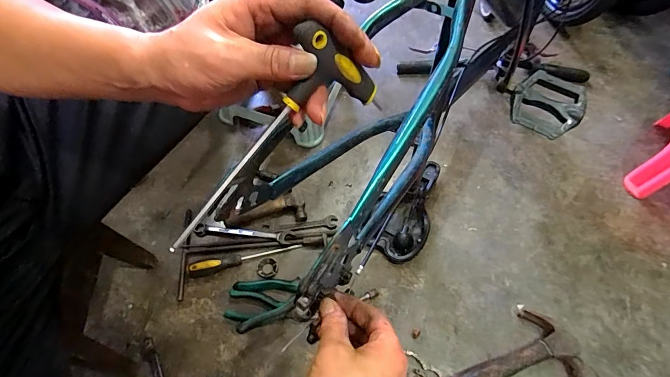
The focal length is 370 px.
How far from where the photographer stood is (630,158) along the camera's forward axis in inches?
34.80

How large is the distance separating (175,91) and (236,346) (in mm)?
543

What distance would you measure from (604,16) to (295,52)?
1.337m

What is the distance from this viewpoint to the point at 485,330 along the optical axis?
686 millimetres

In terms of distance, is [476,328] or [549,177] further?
[549,177]

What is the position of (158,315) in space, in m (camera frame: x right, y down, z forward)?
(-0.334, 0.241, 0.696)

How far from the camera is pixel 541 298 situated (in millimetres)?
709

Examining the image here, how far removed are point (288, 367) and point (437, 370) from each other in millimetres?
263

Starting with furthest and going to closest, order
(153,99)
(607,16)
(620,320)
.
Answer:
(607,16) → (620,320) → (153,99)

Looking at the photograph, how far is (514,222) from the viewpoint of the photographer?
2.613ft

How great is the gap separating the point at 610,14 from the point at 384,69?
0.762m

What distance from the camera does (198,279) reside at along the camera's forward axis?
730 mm

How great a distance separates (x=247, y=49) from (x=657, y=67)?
1.300 m

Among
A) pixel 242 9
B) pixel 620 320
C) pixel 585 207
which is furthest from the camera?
pixel 585 207

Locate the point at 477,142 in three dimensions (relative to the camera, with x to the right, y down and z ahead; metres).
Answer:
(0.356, -0.115, 0.920)

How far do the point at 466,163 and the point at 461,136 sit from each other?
7.9 cm

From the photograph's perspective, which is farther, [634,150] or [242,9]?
[634,150]

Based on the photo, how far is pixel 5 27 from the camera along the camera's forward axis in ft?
0.918

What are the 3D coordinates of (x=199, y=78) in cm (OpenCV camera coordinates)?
(-9.1, -7.4, 24.8)

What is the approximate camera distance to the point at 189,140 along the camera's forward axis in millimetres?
923

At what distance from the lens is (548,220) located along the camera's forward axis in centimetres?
79.5

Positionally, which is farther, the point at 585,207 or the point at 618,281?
the point at 585,207

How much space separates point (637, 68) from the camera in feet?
3.440
